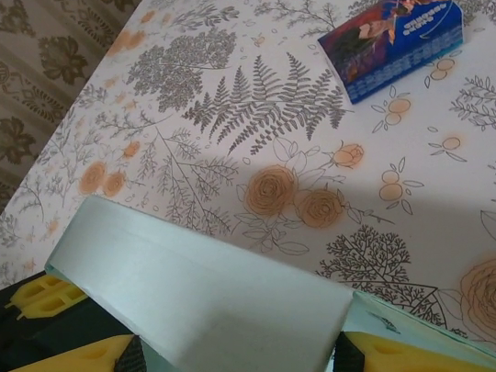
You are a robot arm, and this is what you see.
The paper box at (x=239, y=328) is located 0.2 in from the end effector's fingertips.
